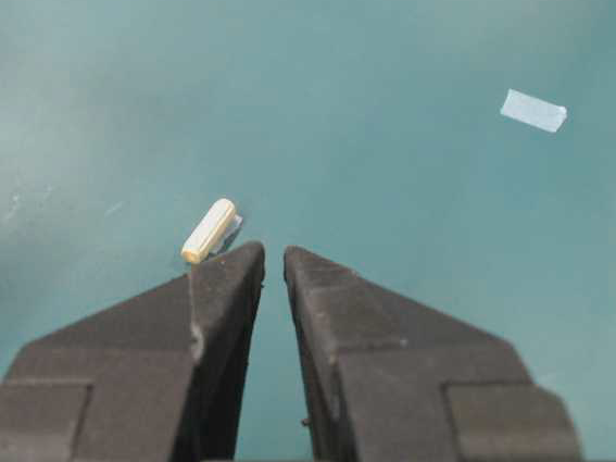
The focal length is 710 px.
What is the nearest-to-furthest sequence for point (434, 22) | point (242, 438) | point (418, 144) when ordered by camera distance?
point (242, 438) → point (418, 144) → point (434, 22)

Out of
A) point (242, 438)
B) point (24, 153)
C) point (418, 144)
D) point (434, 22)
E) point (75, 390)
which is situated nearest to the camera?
point (75, 390)

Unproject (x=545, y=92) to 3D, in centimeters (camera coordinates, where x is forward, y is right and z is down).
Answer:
(32.2, 10.7, -6.2)

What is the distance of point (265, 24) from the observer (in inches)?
12.17

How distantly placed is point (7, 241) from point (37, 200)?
0.060 ft

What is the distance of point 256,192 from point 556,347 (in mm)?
116

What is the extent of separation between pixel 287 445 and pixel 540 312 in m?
0.10

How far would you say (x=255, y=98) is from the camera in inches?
11.04

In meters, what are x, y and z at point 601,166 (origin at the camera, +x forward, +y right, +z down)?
(0.299, 0.123, -0.027)

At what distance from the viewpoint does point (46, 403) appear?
7.3cm

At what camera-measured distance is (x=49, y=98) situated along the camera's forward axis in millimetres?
258

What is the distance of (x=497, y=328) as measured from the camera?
0.24 m

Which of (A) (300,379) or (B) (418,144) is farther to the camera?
(B) (418,144)

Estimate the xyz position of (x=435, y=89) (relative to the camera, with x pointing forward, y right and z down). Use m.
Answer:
(0.307, 0.055, -0.061)

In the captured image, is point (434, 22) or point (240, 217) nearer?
point (240, 217)

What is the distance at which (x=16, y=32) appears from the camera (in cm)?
27.5

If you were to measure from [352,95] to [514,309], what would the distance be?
0.11 m

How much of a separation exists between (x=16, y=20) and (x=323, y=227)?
15.0 cm

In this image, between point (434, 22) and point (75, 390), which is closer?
point (75, 390)

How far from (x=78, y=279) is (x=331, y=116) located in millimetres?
121

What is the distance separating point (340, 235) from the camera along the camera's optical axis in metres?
0.25

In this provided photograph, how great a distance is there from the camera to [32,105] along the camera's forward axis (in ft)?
0.83

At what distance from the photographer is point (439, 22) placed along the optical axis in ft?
1.11
